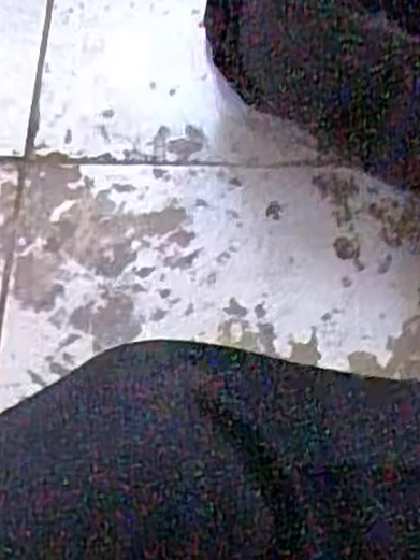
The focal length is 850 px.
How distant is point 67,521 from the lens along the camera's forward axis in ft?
1.262

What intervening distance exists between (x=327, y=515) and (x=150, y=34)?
2.170ft

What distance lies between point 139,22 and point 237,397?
0.664 metres

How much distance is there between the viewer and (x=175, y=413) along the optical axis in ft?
1.264

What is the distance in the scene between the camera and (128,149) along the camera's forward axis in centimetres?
87.9

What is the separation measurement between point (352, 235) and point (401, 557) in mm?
395

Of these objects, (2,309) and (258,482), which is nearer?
(258,482)

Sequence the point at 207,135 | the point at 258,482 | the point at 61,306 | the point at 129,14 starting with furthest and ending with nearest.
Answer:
the point at 129,14, the point at 207,135, the point at 61,306, the point at 258,482

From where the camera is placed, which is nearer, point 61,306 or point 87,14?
point 61,306

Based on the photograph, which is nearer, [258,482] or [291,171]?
[258,482]

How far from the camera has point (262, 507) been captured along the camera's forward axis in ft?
1.405

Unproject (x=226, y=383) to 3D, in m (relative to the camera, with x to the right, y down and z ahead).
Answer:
(0.008, 0.049, 0.400)

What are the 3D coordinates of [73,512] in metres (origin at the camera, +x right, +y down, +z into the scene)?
(-0.061, 0.104, 0.383)

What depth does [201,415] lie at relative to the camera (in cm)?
39.4

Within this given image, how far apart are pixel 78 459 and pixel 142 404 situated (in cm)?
3.6

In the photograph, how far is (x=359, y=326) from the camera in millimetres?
775

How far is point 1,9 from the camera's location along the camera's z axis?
968 millimetres

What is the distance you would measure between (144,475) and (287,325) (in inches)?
16.09

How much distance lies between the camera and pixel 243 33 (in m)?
0.864

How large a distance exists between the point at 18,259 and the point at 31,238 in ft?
0.076

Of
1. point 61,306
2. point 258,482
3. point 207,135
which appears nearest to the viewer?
point 258,482

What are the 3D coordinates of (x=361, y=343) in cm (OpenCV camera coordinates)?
(13.9, 5.8, 77.2)

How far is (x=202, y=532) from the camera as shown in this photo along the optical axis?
1.350ft
